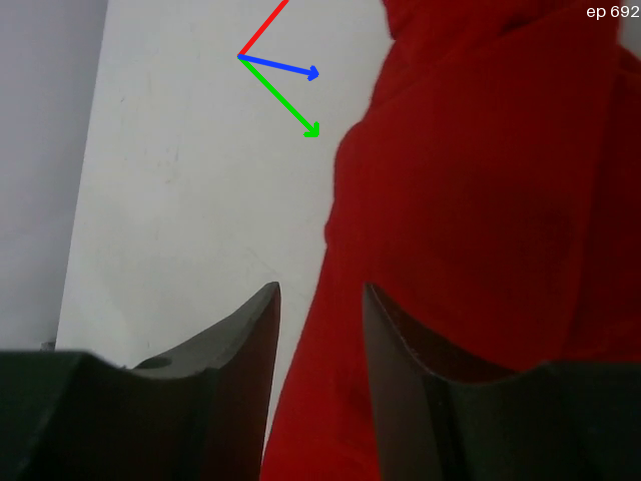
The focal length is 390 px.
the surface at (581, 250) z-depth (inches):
5.3
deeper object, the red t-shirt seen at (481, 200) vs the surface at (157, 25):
surface at (157, 25)
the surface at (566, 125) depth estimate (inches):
5.3
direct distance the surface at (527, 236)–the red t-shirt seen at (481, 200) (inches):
0.9
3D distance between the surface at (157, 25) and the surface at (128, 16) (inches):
3.3
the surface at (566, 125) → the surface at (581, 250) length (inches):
1.7
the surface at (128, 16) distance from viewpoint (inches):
17.6
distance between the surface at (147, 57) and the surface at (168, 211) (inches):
6.9
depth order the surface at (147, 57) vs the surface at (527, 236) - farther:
surface at (147, 57)
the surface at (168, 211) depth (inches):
14.9
